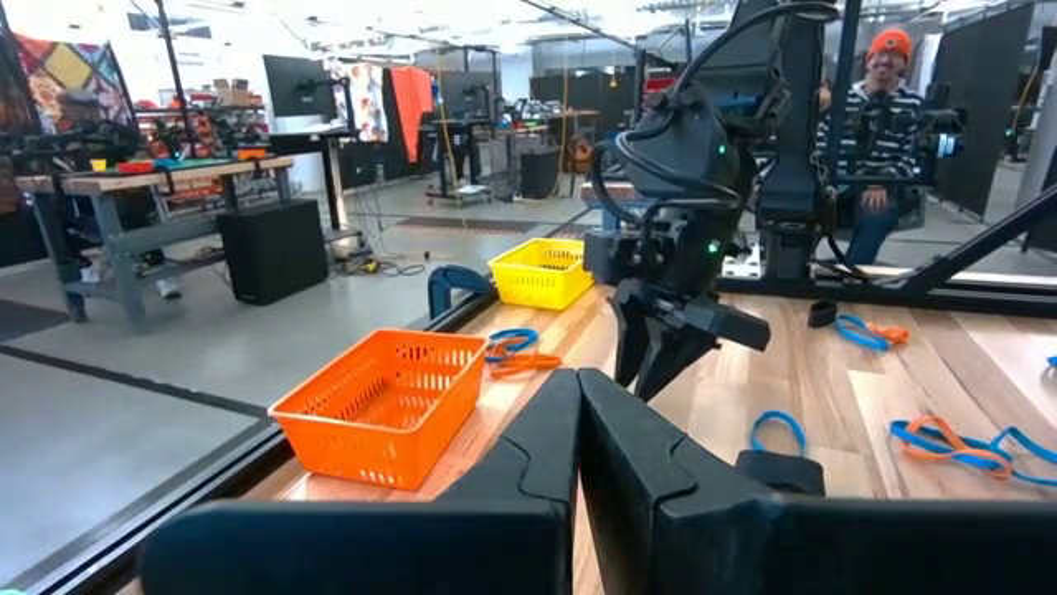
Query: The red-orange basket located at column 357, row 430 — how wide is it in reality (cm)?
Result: 12.9
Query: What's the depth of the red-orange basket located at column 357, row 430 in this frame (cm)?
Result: 35.3
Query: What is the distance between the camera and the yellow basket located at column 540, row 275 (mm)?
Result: 669
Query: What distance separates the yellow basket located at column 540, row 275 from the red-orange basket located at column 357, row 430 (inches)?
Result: 14.2
